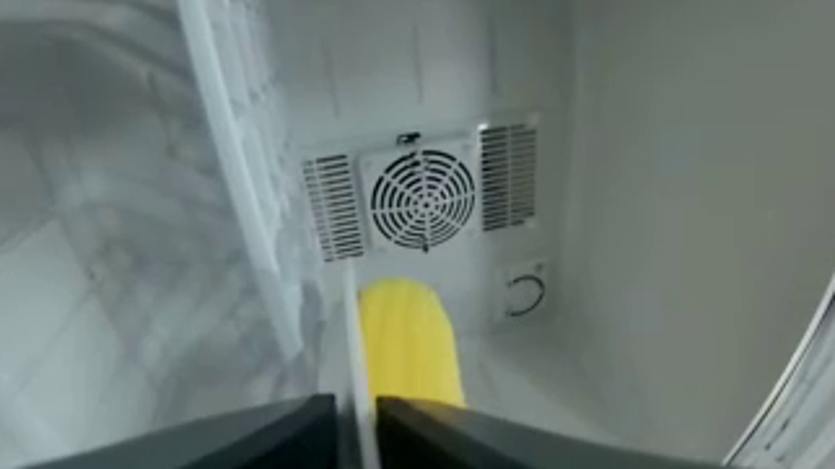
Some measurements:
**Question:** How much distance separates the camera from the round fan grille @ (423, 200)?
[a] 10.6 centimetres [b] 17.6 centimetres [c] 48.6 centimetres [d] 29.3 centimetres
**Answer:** [d]

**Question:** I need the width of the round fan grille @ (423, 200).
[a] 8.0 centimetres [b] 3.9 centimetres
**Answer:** [a]

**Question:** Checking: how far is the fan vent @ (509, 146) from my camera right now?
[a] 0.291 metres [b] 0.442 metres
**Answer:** [a]

